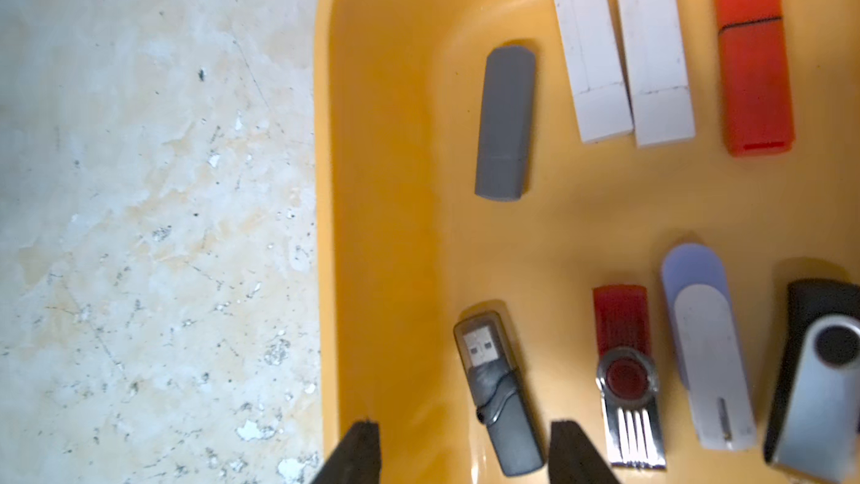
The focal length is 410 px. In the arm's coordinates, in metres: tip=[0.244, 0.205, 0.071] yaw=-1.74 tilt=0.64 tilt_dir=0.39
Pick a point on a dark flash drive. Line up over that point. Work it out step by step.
Dark flash drive: pixel (500, 391)
Where the gripper would land: (508, 371)
Error right in the image ~ -0.003 m
Error up in the image ~ -0.008 m
Image right, in the arm's axes = (cos(yaw), sin(yaw)) = (cos(-1.74), sin(-1.74)) = (-0.168, -0.986)
Image up, in the arm's axes = (-sin(yaw), cos(yaw)) = (0.986, -0.168)
Move = error right * image right + error up * image up = -0.003 * (-0.168, -0.986) + (-0.008) * (0.986, -0.168) = (-0.007, 0.004) m
Goal = tip + move = (0.244, 0.205) + (-0.007, 0.004) = (0.237, 0.209) m
Distance to move = sqrt((-0.007)**2 + 0.004**2) = 0.008 m
Lined up to begin with (within 0.02 m)? 0.008 < 0.02, so yes
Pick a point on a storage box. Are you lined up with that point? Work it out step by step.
Storage box: pixel (345, 168)
Where the gripper would land: (508, 371)
Error right in the image ~ -0.037 m
Error up in the image ~ 0.063 m
Image right, in the arm's axes = (cos(yaw), sin(yaw)) = (cos(-1.74), sin(-1.74)) = (-0.168, -0.986)
Image up, in the arm's axes = (-sin(yaw), cos(yaw)) = (0.986, -0.168)
Move = error right * image right + error up * image up = -0.037 * (-0.168, -0.986) + 0.063 * (0.986, -0.168) = (0.068, 0.026) m
Goal = tip + move = (0.244, 0.205) + (0.068, 0.026) = (0.312, 0.231) m
Distance to move = sqrt(0.068**2 + 0.026**2) = 0.073 m
Lined up (within 0.02 m)? 0.073 >= 0.02, so no
